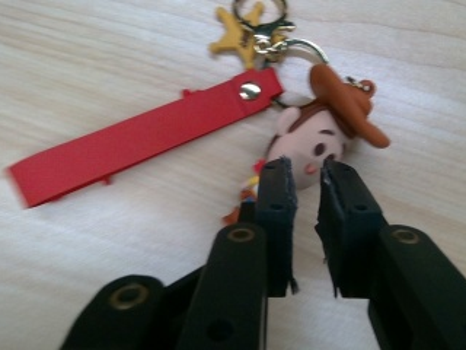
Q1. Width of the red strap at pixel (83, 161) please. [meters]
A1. 0.016 m

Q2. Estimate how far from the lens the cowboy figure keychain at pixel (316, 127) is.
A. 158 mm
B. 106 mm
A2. B. 106 mm

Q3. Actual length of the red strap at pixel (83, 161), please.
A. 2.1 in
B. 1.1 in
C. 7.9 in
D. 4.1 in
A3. D. 4.1 in

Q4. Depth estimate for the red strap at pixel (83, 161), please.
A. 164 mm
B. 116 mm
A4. B. 116 mm

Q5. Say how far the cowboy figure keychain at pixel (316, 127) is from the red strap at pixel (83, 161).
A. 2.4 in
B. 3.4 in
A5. B. 3.4 in

